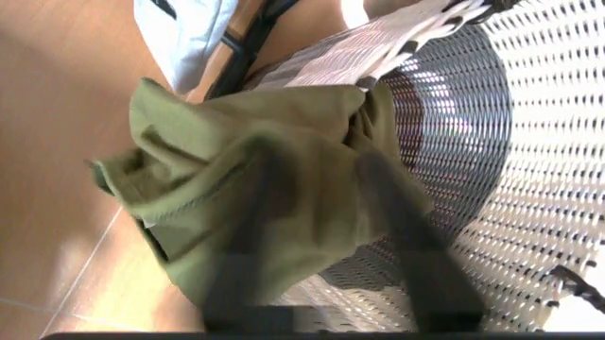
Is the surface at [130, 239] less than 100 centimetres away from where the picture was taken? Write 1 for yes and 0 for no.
1
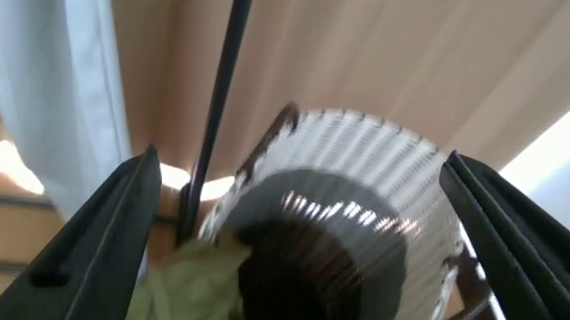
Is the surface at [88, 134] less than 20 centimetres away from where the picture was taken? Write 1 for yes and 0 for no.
0
